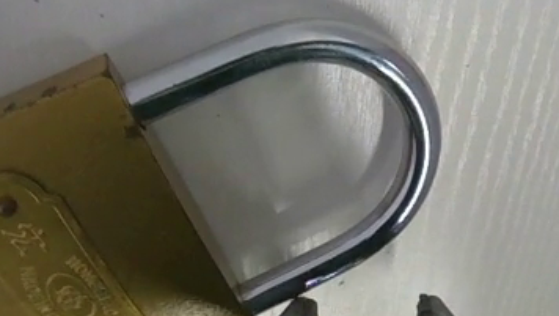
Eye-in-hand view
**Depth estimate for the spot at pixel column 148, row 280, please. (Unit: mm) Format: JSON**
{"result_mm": 125}

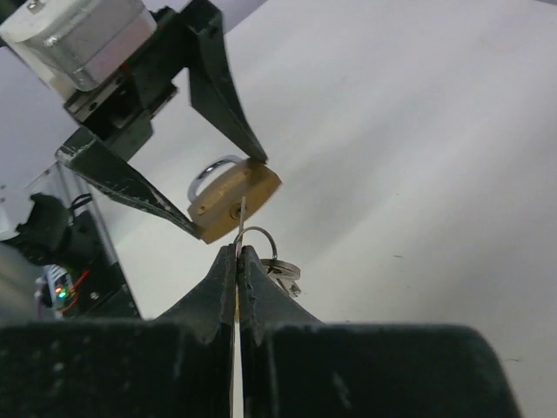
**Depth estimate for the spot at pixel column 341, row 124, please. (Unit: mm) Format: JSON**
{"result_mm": 558}

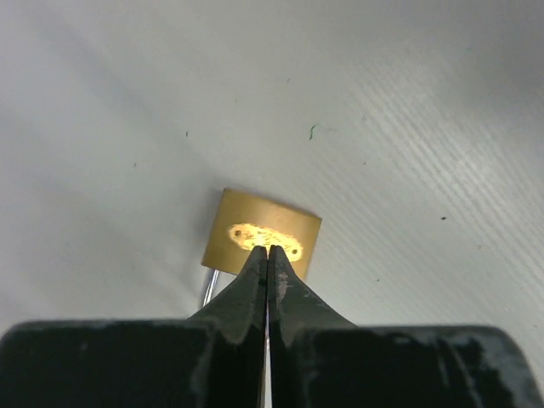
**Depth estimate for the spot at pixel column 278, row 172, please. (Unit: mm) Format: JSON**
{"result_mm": 242}

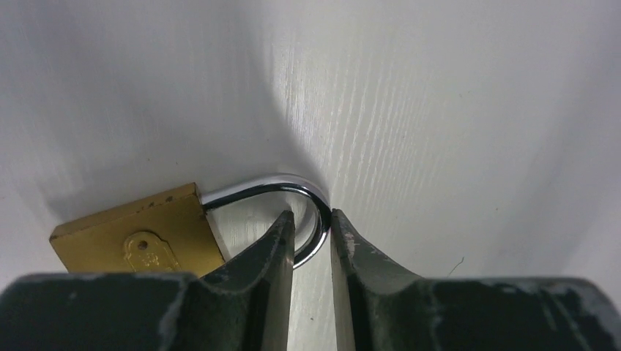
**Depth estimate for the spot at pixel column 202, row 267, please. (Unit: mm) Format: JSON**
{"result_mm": 132}

